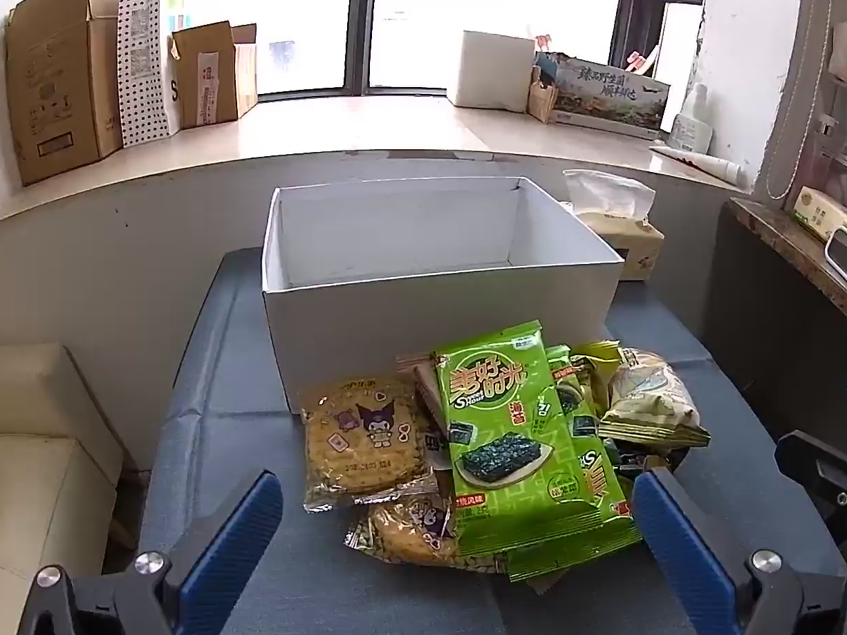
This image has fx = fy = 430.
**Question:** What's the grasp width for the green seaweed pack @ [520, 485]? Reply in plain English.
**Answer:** From the image, the width of the green seaweed pack @ [520, 485] is estimated at 2.7 inches.

